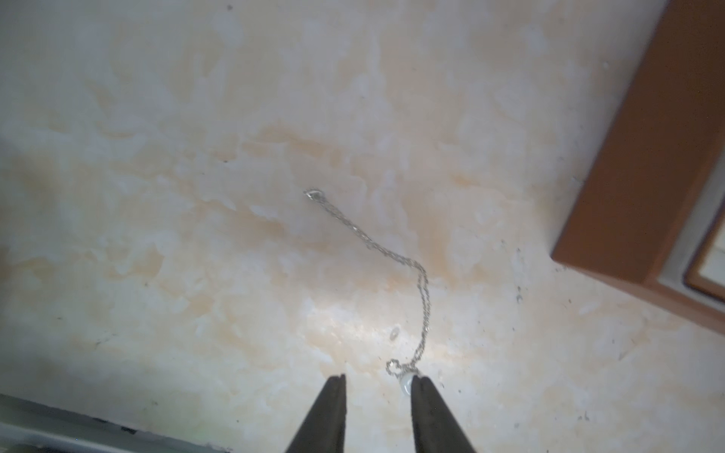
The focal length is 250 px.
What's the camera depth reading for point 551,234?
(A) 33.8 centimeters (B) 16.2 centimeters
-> (B) 16.2 centimeters
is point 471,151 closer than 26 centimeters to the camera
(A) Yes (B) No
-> (A) Yes
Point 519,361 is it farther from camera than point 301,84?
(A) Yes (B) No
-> (A) Yes
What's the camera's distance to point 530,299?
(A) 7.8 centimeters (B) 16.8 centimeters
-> (B) 16.8 centimeters
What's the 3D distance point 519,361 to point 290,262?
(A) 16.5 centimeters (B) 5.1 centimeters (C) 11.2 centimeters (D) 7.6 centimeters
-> (A) 16.5 centimeters
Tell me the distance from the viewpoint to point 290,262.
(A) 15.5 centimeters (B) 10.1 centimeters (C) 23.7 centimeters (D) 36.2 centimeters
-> (A) 15.5 centimeters
